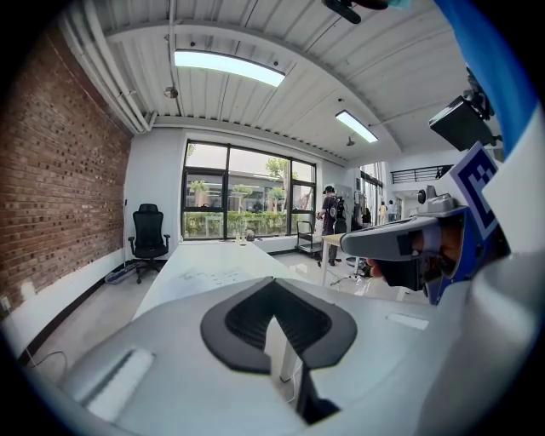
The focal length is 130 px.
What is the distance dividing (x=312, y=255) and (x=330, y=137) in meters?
2.97

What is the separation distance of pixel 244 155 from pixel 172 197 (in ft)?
6.17

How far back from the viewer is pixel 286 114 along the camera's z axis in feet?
6.92

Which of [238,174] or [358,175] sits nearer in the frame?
[238,174]

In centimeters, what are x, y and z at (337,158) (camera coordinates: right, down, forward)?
(217.2, -189.2, 379.1)

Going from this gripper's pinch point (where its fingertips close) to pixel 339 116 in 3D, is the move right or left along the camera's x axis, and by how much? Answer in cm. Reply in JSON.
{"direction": "right", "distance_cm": 102.1}

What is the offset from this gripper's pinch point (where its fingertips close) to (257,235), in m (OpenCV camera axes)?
(-0.369, 0.437, 3.021)

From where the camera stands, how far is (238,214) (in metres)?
2.92

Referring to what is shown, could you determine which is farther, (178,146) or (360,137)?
(360,137)

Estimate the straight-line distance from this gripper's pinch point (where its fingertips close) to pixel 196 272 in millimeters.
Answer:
575

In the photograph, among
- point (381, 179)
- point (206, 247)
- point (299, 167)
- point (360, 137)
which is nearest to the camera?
point (206, 247)

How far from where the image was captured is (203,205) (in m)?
2.57

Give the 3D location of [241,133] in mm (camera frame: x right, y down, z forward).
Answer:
(-661, -1776, 2446)

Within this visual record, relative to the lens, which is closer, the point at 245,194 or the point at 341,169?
the point at 245,194

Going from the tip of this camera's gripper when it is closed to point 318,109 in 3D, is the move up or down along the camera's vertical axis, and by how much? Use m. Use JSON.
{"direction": "up", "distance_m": 1.990}

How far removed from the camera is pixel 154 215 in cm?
173.9

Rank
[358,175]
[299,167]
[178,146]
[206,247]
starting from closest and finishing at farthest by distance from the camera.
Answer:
[206,247] → [178,146] → [299,167] → [358,175]

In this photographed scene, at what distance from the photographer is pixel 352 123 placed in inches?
64.86

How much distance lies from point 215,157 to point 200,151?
0.37 metres

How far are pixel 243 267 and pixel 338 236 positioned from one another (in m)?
1.35

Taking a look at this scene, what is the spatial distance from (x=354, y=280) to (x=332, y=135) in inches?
124.29

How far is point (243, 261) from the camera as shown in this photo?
69.8 cm

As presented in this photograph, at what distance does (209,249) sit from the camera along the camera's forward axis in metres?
0.88

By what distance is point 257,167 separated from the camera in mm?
3093

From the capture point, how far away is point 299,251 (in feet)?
10.81

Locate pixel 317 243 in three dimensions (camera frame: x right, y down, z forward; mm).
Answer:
(1128, 711, 3076)

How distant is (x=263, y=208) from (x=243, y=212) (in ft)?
1.76
